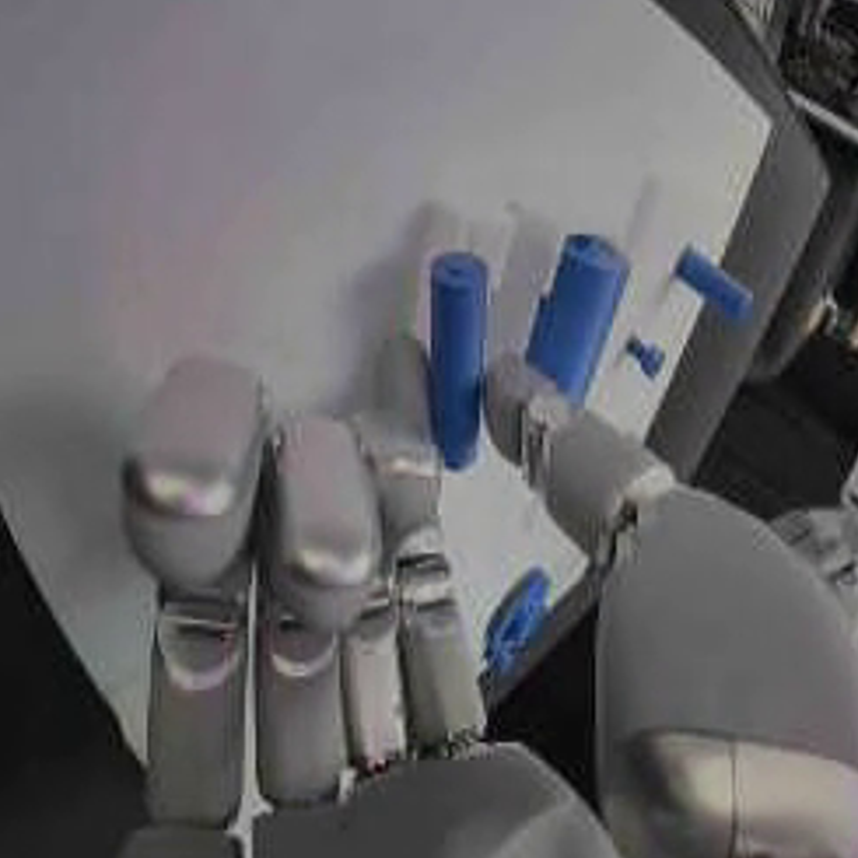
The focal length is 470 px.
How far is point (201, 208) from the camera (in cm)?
7.6
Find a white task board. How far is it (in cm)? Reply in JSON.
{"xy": [183, 61], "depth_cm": 5.9}
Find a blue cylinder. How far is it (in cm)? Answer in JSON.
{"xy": [572, 323], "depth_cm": 14.6}
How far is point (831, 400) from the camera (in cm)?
224.1
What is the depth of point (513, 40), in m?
0.103
